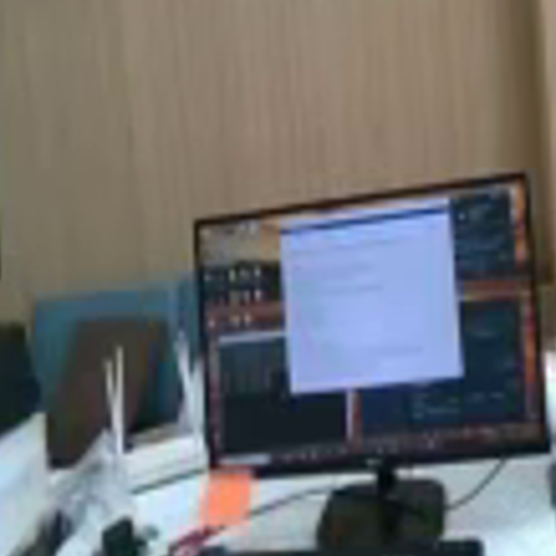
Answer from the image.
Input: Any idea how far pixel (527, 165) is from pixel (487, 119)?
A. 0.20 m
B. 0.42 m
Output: A.
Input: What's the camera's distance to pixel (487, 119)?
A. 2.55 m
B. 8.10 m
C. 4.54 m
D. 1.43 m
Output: A.
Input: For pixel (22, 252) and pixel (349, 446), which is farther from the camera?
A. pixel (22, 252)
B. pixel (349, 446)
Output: A.
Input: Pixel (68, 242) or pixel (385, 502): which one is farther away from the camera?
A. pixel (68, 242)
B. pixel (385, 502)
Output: A.
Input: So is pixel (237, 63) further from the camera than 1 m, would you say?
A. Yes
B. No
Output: A.
